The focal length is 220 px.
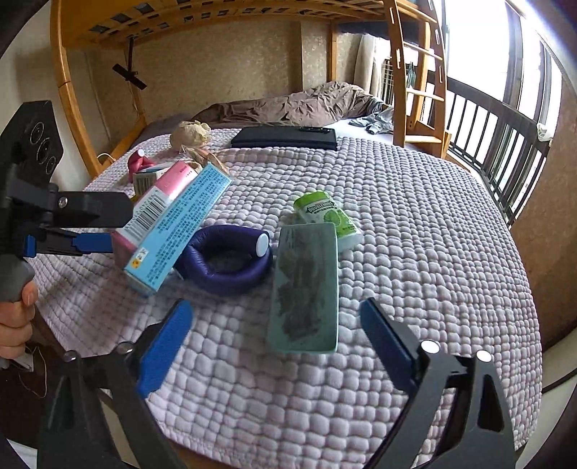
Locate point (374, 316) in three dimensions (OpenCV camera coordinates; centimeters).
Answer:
(4.5, 3.4, 9.1)

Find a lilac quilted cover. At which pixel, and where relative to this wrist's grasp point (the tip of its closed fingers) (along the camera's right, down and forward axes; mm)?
(414,252), offset (123, -28, 43)

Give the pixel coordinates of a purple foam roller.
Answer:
[227, 259]

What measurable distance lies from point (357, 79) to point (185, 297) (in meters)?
2.61

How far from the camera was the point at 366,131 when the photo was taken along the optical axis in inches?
53.38

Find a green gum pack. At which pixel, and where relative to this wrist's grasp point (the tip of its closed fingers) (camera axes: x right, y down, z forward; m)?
(326, 216), offset (0.040, -0.059, 0.054)

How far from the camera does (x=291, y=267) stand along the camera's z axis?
0.14 meters

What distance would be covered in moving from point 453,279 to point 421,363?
0.14 metres

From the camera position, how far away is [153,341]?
0.07 metres

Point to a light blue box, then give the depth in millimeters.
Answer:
(176, 227), 118 millimeters

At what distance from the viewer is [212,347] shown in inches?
5.18

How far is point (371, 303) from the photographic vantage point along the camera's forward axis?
0.10 metres

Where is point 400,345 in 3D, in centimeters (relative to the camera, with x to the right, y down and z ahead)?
(4.7, 3.9, 6.9)

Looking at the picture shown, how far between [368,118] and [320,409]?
1.87 meters

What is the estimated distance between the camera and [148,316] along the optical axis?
14.6cm

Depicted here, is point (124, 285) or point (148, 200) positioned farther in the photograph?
point (124, 285)

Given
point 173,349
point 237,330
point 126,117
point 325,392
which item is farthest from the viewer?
point 126,117

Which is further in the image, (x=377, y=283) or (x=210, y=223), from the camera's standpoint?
(x=210, y=223)

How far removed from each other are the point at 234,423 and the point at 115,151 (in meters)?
1.61

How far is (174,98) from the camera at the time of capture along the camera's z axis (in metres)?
1.71

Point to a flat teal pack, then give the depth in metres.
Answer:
(306, 285), 0.136 metres

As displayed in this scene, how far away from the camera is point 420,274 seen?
157mm
